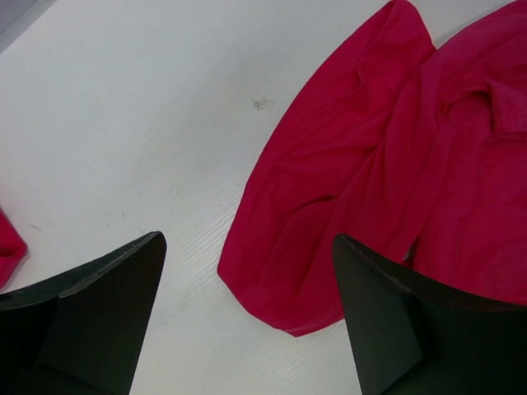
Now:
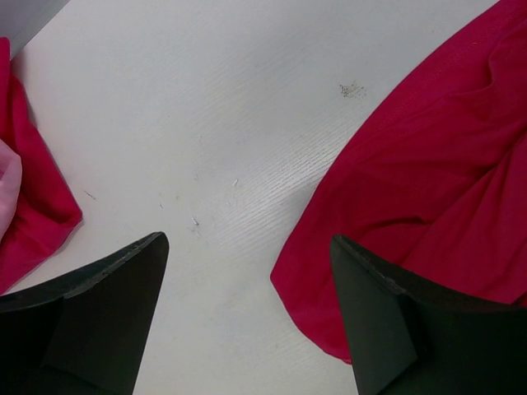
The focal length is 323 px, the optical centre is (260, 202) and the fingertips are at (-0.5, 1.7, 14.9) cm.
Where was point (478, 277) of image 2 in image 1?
[381, 233]
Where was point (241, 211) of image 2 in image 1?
[184, 218]
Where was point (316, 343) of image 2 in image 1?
[265, 321]
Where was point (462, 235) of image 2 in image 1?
[362, 202]
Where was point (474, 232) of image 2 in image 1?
[370, 198]
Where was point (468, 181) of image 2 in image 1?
[360, 161]
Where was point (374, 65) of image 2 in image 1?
[276, 82]
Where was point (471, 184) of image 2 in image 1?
[362, 163]
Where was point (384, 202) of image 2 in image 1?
[301, 187]
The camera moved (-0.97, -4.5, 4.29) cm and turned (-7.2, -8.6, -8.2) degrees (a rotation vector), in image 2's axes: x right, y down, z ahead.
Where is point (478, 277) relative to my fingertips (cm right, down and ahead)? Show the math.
In image 1: (381, 233)
Lens distortion: small
With the camera's turn undone = (381, 233) rotated by (7.2, 8.6, 8.2) degrees = (435, 215)
Parallax in y = 215 − 277 = -62 px
Pixels from centre = 215 − 202 = 13 px
Depth = (focal length × move down − pixels from centre × move ahead) ÷ parallax = (323 × (-4.5) − 13 × 4.29) ÷ (-62) = (-1453.5 − 55.77) ÷ (-62) = -1509.27 ÷ (-62) = 24.3 cm
Right of the camera ≈ 16.7 cm
Down from the camera ≈ 5.7 cm
Offset = (right, down, depth) − fingertips = (16.7, 5.7, 24.3) − (-0.5, 1.7, 14.9) = (17.2, 4.0, 9.4) cm
Is that point where the fingertips would close? no
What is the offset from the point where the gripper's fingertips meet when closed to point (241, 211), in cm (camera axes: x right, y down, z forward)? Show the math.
In image 1: (184, 218)
Lens distortion: small
With the camera's turn undone = (184, 218) rotated by (7.2, 8.6, 8.2) degrees = (235, 170)
Parallax in y = 170 − 211 = -41 px
Pixels from centre = 170 − 202 = -32 px
Depth = (focal length × move down − pixels from centre × move ahead) ÷ parallax = (323 × (-4.5) − (-32) × 4.29) ÷ (-41) = (-1453.5 − (-137.28)) ÷ (-41) = -1316.22 ÷ (-41) = 32.1 cm
Right of the camera = (x − centre x) × depth ÷ focal length = (241 − 260) × 32.1 ÷ 323 = -1.9 cm
Down from the camera = (y − centre y) × depth ÷ focal length = (211 − 202) × 32.1 ÷ 323 = 0.9 cm
Offset = (right, down, depth) − fingertips = (-1.9, 0.9, 32.1) − (-0.5, 1.7, 14.9) = (-1.4, -0.8, 17.2) cm
Is that point where the fingertips would close? no
